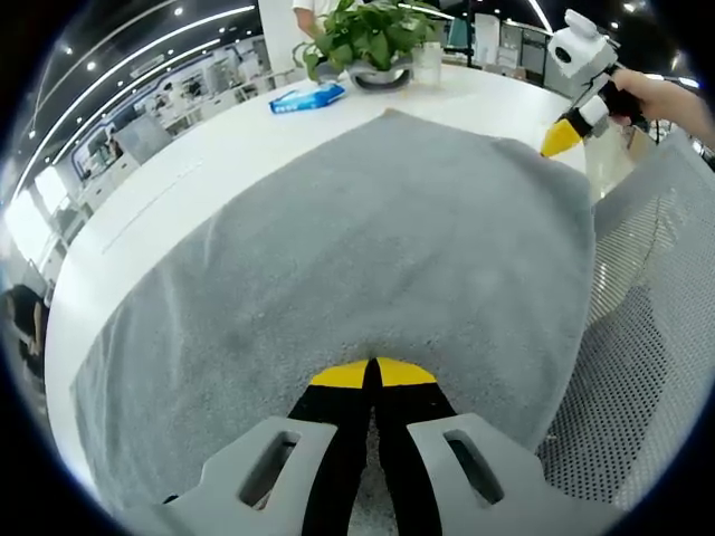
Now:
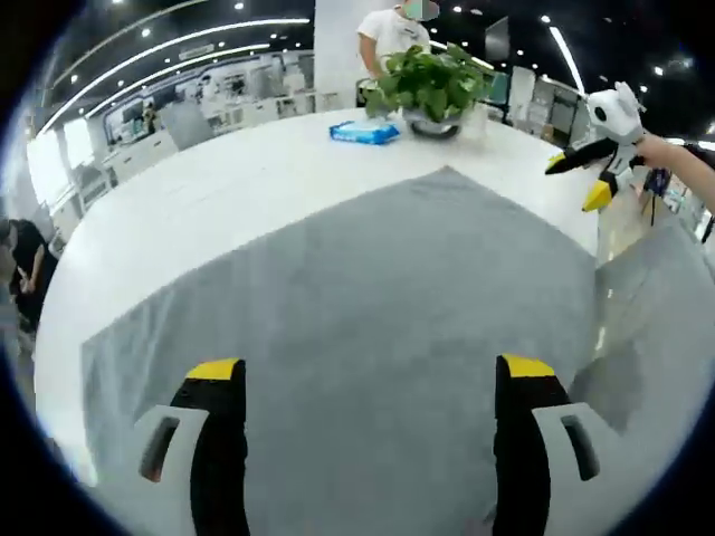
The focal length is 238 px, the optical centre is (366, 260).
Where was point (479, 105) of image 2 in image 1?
[430, 45]
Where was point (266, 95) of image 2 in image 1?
[222, 88]
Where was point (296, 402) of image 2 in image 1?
[207, 414]
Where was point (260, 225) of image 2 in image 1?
[188, 221]
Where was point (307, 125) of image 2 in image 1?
[251, 106]
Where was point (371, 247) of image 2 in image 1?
[286, 217]
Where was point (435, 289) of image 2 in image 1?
[359, 255]
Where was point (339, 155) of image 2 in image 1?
[281, 128]
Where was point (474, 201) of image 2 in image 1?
[423, 139]
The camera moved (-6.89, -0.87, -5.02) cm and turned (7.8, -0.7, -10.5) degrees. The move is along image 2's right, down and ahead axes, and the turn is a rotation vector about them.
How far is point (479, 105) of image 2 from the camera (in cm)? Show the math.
Same point in image 1: (430, 45)
Lens distortion: too large to triangulate
Estimated depth: about 53.5 cm
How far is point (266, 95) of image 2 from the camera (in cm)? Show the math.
Same point in image 1: (222, 88)
Lens distortion: too large to triangulate
Estimated depth: about 258.3 cm
